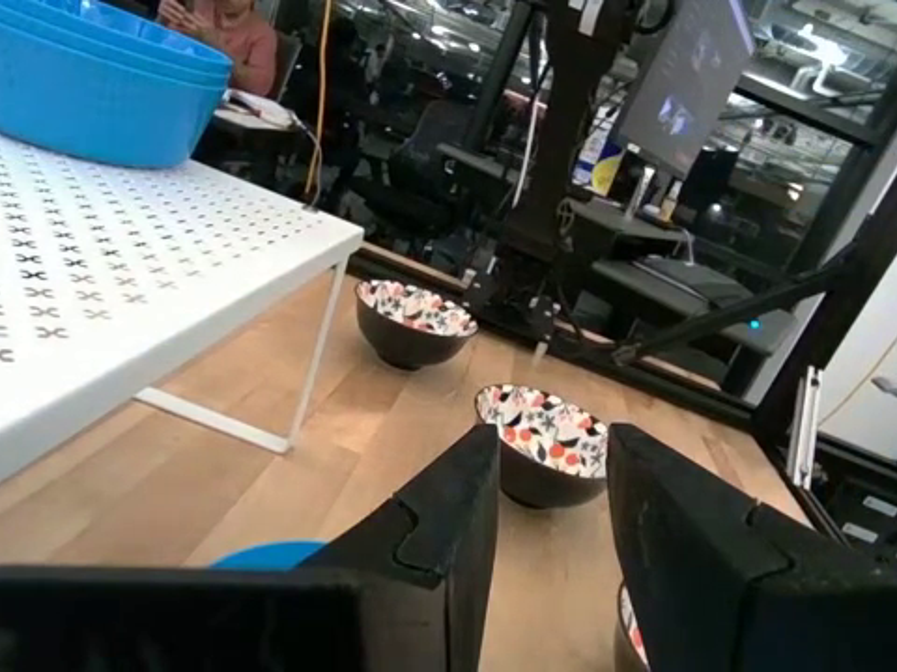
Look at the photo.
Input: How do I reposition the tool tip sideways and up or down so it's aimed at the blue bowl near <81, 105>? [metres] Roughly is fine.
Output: 0.17 left / 0.06 up
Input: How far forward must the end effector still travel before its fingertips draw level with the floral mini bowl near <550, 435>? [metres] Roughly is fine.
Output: 0.34
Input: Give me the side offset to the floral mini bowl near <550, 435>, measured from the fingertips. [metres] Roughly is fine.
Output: 0.04 right
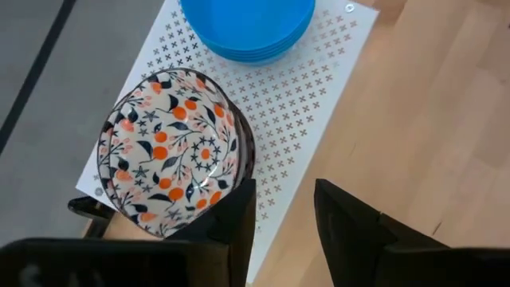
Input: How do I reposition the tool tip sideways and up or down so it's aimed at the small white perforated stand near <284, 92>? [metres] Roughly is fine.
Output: 0.02 right / 0.01 up
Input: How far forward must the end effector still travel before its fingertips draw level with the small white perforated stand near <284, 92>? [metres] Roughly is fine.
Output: 0.18
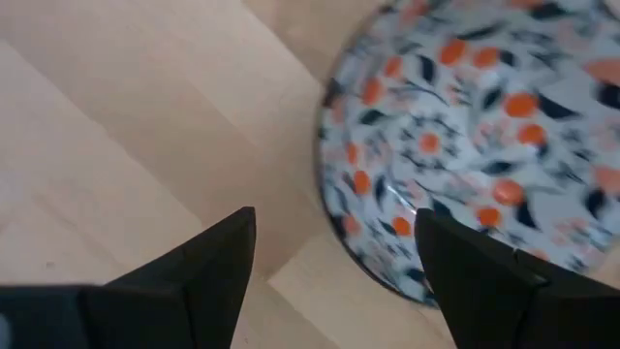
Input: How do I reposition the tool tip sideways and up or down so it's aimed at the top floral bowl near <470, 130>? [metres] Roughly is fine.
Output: 0.07 right / 0.02 up
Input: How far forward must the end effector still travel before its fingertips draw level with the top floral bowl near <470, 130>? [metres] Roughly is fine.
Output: 0.05
